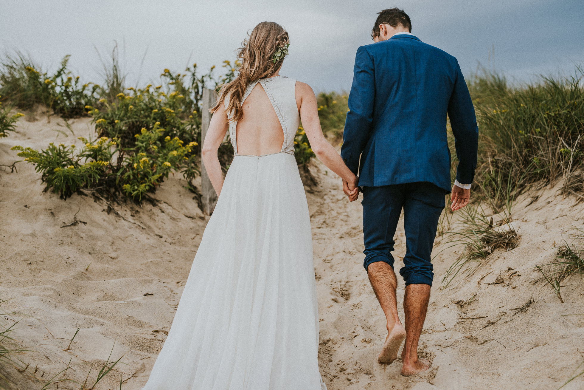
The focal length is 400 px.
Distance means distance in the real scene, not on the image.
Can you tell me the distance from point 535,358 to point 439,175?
110cm

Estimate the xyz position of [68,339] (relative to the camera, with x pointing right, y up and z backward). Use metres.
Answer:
(-1.36, -0.88, -2.44)

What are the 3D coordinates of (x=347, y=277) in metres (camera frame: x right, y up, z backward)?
(0.55, -0.81, -3.93)

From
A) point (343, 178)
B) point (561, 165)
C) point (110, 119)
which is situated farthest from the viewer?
point (110, 119)

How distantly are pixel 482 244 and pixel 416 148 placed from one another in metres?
1.50

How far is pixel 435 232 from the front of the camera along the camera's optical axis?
2.52 metres

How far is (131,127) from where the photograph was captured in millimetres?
5402

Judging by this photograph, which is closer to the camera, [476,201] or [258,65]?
[258,65]

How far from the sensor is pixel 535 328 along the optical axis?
2428 mm

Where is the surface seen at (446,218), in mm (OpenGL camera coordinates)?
(1752, -265, -4547)

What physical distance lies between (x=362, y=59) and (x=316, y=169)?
441 cm

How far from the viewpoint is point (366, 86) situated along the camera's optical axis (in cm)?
247

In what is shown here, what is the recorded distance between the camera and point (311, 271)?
2.37 meters

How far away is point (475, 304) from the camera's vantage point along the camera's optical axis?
2924mm

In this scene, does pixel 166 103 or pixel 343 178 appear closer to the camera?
pixel 343 178

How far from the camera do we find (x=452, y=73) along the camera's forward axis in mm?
2582

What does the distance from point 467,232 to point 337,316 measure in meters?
1.49

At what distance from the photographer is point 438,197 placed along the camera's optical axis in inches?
98.2

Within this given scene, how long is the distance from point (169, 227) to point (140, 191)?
537mm

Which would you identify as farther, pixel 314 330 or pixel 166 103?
pixel 166 103

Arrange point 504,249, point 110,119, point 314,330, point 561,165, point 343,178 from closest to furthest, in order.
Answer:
point 314,330 < point 343,178 < point 504,249 < point 561,165 < point 110,119

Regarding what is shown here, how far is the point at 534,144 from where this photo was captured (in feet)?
14.1

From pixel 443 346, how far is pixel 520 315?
546mm
